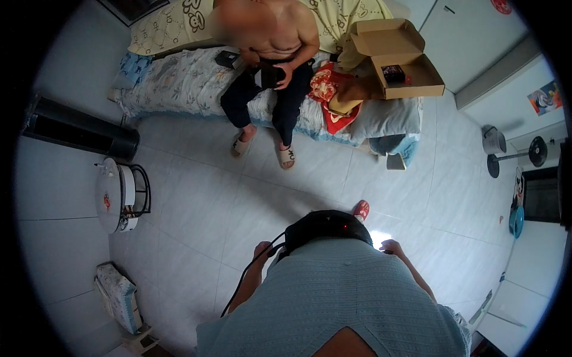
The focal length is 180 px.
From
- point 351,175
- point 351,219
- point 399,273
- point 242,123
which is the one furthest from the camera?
point 351,175

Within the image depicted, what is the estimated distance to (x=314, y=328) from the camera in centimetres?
17.9

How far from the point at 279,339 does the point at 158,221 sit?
1.949 meters

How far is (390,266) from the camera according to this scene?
263mm

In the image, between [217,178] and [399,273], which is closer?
[399,273]

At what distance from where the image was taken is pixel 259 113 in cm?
109.6

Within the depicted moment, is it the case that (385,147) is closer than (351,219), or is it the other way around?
(351,219)

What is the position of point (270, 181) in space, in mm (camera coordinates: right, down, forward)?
(-184, -23, 1414)

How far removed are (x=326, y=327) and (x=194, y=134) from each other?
5.654 ft

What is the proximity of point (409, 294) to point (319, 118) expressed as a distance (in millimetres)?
956

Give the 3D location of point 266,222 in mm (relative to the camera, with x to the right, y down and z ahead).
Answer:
(-220, 301, 1415)

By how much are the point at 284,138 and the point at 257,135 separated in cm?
38.4

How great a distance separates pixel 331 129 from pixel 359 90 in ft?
0.917

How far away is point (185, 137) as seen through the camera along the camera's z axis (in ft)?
4.841

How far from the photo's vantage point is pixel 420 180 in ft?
4.217

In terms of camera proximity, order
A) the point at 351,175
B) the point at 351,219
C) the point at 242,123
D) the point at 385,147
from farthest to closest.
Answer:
1. the point at 351,175
2. the point at 242,123
3. the point at 385,147
4. the point at 351,219

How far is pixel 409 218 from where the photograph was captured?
50.56 inches

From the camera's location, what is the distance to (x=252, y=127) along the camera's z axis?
1.313m

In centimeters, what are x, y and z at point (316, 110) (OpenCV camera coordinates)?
(12.4, -42.6, 97.8)

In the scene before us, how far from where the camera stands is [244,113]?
1.085 meters

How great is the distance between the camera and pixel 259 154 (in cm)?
140.8

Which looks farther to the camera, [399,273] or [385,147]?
[385,147]

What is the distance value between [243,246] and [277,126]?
0.997 meters
